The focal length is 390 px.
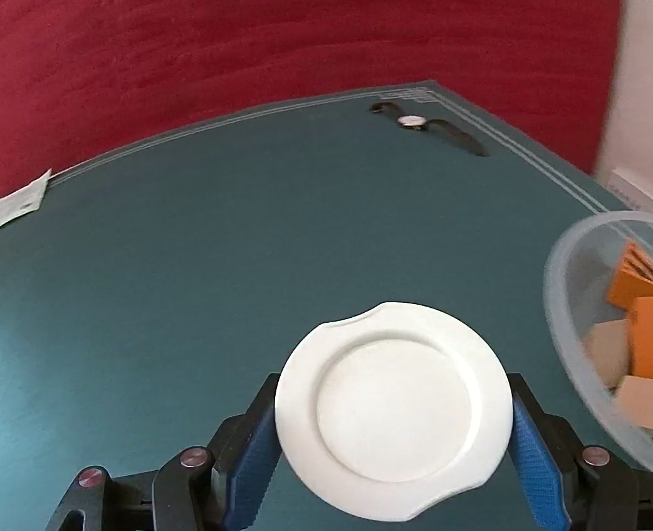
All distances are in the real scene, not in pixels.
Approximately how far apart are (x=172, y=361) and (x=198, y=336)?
2.3 cm

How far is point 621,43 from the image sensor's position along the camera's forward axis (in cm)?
59.3

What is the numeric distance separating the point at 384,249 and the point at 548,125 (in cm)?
65.6

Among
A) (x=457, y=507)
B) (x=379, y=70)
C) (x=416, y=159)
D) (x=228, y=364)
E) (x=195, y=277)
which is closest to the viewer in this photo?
(x=457, y=507)

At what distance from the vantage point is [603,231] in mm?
214

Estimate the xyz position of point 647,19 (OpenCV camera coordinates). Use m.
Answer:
(0.657, -0.561, 0.494)

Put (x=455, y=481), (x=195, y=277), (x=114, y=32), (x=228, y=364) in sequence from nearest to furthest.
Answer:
(x=455, y=481) → (x=228, y=364) → (x=195, y=277) → (x=114, y=32)

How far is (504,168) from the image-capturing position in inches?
13.71

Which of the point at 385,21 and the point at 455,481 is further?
the point at 385,21

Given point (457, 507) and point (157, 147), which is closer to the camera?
point (457, 507)

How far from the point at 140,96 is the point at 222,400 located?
1.609 feet

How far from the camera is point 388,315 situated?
11.6 cm

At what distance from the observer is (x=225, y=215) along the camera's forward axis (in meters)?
0.33

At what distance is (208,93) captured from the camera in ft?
1.71

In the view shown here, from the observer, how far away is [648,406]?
0.427ft

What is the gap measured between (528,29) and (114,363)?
774 mm

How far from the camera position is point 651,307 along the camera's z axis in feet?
0.51

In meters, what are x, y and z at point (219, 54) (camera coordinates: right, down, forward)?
(-0.168, -0.302, 0.492)

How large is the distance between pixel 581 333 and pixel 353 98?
0.46 metres

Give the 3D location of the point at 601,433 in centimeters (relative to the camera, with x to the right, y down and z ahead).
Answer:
(13.7, 8.7, 14.7)

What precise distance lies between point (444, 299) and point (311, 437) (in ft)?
0.52

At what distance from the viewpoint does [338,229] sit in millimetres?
295

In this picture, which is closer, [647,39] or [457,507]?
[457,507]
